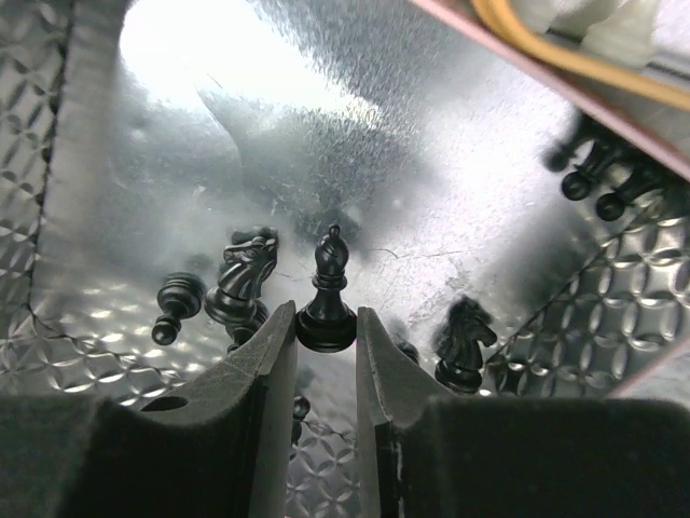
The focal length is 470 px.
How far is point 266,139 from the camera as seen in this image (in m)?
0.139

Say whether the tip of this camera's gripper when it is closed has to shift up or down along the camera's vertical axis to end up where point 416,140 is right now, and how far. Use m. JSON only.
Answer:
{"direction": "up", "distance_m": 0.052}

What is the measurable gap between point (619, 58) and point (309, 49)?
0.074 m

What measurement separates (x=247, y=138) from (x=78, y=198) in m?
0.062

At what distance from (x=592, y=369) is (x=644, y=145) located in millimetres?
78

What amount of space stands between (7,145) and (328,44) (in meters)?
0.086

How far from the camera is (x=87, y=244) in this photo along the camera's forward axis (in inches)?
6.44

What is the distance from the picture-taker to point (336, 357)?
0.098 metres

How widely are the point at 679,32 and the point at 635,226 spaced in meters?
0.055

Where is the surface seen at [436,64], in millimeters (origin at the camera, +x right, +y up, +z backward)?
(24, 52, -124)

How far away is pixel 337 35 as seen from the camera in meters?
0.121

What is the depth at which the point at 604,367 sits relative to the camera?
136 millimetres

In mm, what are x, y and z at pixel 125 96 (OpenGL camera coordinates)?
(-63, 46, -133)

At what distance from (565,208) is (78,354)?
188mm

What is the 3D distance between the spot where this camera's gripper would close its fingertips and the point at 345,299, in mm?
25

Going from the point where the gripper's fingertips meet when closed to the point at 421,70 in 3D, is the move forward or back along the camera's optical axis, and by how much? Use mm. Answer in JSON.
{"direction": "back", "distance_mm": 24}

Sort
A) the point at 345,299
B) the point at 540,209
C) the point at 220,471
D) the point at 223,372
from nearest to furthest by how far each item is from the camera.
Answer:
the point at 220,471 → the point at 223,372 → the point at 540,209 → the point at 345,299

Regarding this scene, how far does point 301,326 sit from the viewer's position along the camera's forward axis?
0.119 metres

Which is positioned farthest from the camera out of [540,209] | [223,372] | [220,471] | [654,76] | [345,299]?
[345,299]

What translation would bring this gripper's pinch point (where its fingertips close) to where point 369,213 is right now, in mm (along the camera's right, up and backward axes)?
(14, 33, -3)

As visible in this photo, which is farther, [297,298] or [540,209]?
[297,298]

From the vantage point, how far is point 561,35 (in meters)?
0.117

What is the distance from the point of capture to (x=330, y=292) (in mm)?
136

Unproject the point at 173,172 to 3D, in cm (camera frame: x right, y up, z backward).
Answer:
(-5.4, 2.7, -14.6)

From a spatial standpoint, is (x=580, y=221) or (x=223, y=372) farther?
(x=580, y=221)

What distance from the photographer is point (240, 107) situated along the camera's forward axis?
0.133 m
